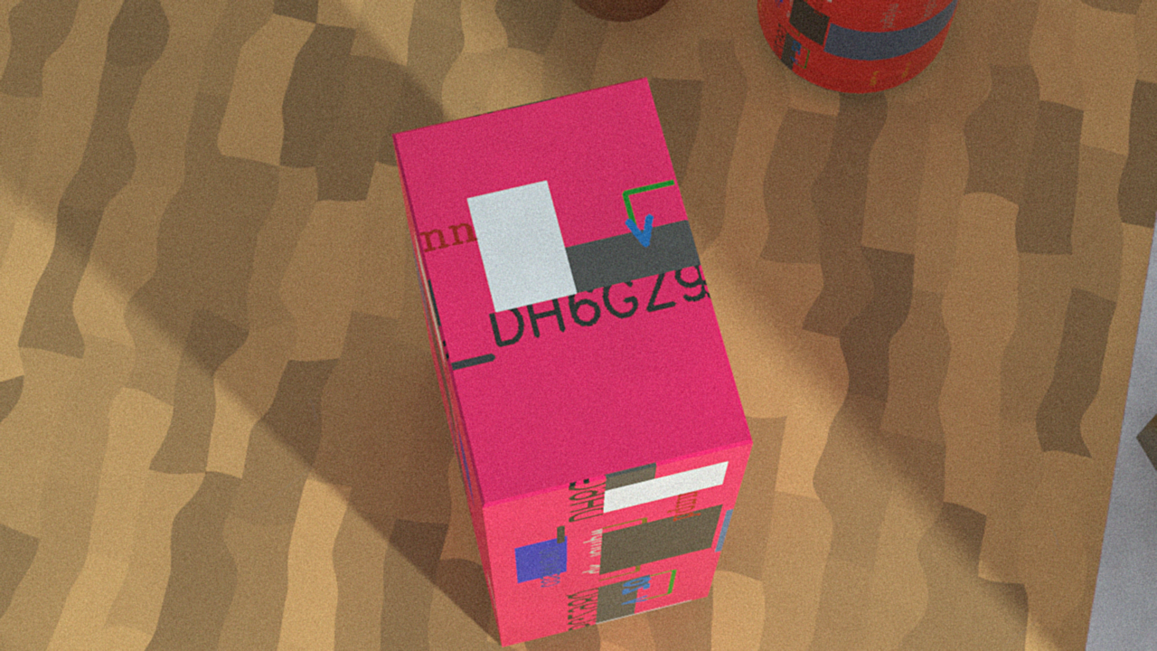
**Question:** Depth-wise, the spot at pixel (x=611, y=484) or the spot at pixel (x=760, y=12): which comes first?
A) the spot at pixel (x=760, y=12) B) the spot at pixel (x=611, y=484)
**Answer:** B

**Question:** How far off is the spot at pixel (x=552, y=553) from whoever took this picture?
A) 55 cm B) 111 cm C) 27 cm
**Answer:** A

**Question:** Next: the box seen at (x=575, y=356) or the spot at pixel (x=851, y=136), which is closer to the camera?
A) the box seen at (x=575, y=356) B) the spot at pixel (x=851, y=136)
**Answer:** A

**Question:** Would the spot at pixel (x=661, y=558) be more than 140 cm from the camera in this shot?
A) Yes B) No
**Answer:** B

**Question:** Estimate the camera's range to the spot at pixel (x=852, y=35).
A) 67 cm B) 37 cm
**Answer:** A

